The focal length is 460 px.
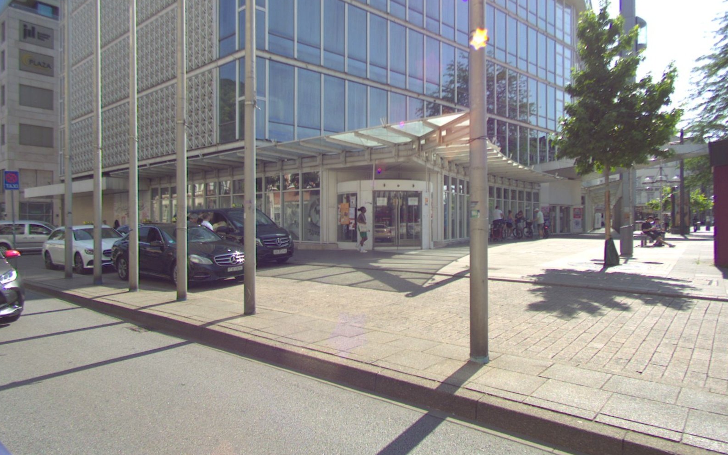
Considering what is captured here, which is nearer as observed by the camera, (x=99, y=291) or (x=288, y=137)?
(x=99, y=291)

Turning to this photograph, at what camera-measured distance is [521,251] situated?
17.3 m

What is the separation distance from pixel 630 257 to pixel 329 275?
32.4 feet

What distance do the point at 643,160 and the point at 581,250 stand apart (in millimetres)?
6710

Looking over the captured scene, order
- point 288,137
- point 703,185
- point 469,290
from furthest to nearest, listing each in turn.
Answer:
point 703,185, point 288,137, point 469,290

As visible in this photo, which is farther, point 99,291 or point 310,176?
point 310,176

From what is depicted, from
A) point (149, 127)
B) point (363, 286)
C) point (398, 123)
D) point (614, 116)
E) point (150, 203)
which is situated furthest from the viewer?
point (150, 203)

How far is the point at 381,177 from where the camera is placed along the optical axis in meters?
19.9

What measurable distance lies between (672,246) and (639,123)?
400 inches

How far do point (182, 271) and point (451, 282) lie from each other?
549cm

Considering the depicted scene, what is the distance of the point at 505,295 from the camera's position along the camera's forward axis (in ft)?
27.9

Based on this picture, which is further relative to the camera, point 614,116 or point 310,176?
point 310,176

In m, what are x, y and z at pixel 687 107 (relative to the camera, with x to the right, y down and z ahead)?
(8.18, -2.95, 11.78)

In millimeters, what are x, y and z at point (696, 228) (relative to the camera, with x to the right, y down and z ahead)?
(34338, 34, 48469)

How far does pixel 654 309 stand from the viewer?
7147 millimetres

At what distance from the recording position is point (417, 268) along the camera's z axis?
40.8ft

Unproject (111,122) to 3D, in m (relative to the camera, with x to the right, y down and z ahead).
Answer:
(-17.31, -7.00, 30.56)

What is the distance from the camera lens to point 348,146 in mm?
16696

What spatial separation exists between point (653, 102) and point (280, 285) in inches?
394

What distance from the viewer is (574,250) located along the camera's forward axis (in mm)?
18152

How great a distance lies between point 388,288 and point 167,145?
20.6m

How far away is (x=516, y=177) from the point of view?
95.4 ft

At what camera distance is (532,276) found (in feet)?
34.0
